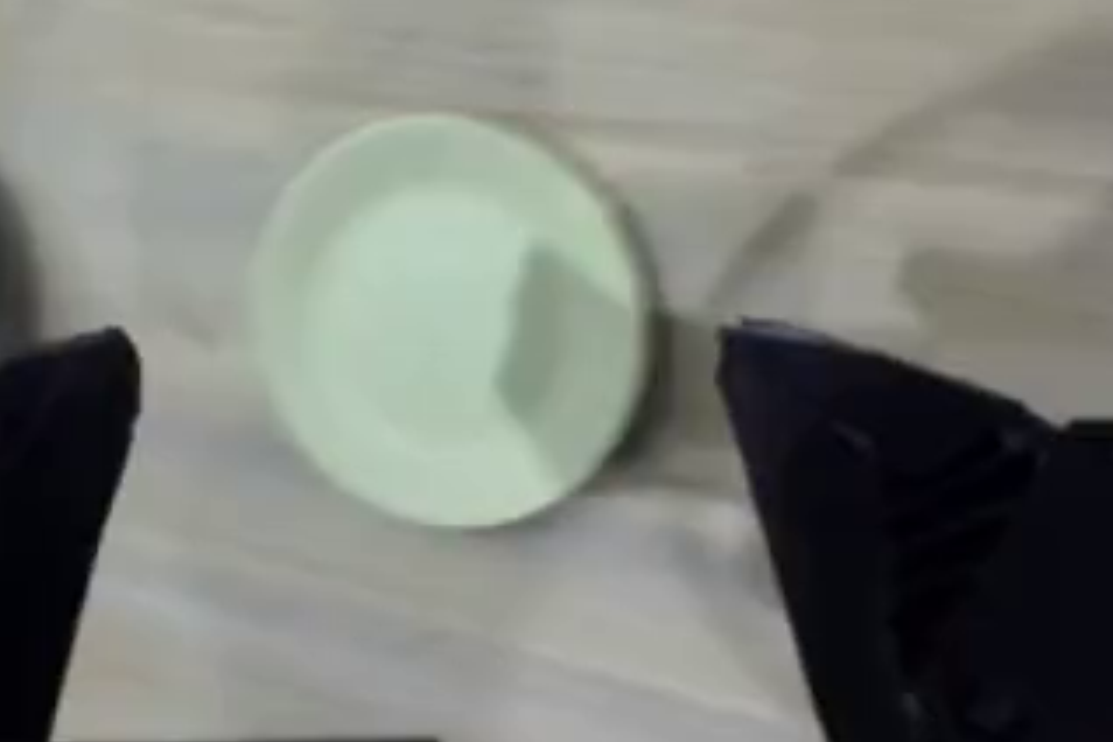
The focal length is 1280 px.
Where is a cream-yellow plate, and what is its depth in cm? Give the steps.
Pixel: (449, 285)
Edges: (451, 117), (451, 526)
Apparent size = 526 - 117 = 409 px
Actual size: about 11.3 cm
Distance from the camera = focal length * actual size / apparent size = 1280 * 11.3 / 409 = 35.4 cm
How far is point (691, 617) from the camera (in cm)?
34.0
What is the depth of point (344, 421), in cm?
36.6
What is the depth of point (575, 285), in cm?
33.7
